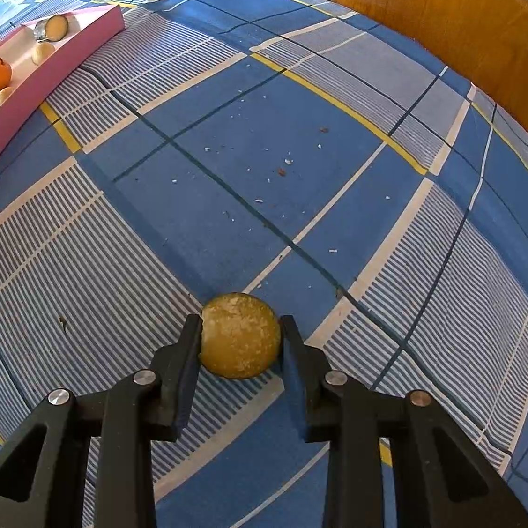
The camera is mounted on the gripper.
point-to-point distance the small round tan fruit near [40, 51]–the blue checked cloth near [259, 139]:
242 mm
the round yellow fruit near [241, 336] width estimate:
29 mm
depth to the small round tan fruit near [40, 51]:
181 mm
